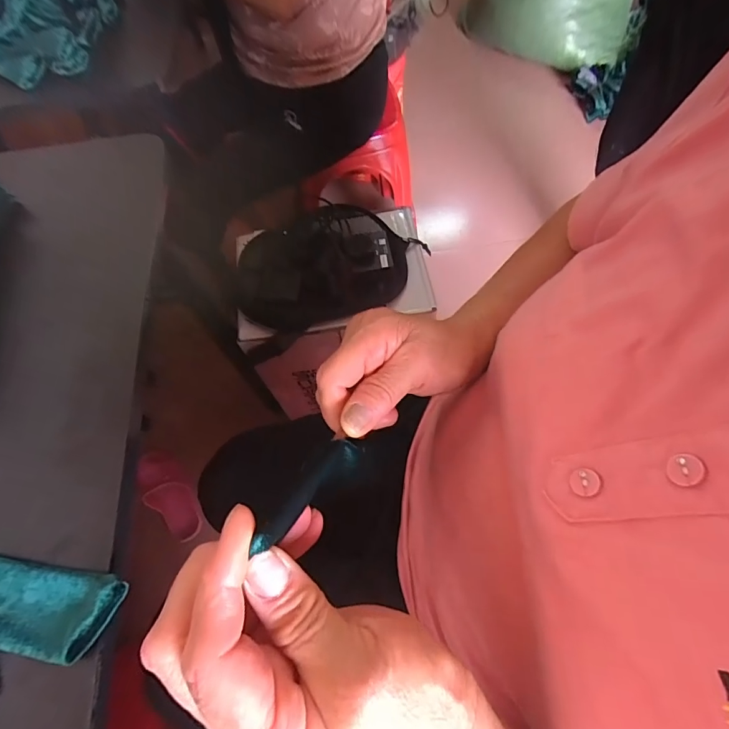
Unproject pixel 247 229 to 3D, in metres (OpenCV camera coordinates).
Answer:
(-0.271, -0.313, 0.964)

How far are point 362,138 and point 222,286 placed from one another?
1.514ft

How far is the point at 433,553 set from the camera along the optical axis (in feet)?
1.001

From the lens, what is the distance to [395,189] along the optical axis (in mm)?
1037

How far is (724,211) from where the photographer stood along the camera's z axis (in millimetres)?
169

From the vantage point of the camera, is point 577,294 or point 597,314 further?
point 577,294

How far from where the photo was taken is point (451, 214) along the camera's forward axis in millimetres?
1659

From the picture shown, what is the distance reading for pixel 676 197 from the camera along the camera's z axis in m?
0.190

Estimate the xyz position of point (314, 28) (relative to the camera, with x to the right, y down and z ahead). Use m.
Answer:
(-0.079, -0.527, 0.651)

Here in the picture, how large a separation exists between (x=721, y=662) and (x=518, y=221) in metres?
1.786

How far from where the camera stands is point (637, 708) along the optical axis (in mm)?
153

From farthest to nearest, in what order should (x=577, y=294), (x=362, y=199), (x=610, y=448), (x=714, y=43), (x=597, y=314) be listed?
(x=362, y=199) > (x=714, y=43) > (x=577, y=294) > (x=597, y=314) > (x=610, y=448)

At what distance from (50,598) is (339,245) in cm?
53.0

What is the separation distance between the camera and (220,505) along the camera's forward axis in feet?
1.779

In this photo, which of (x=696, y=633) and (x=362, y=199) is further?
(x=362, y=199)

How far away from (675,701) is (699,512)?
0.064 m

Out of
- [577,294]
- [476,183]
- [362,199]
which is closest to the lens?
[577,294]

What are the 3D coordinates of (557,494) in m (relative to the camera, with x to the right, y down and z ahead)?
(0.091, 0.061, 0.195)

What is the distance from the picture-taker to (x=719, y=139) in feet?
0.607

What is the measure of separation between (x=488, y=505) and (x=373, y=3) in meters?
0.813

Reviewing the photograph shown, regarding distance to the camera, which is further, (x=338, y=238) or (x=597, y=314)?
(x=338, y=238)

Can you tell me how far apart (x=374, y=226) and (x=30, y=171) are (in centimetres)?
48.9

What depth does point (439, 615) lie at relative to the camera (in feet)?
0.936
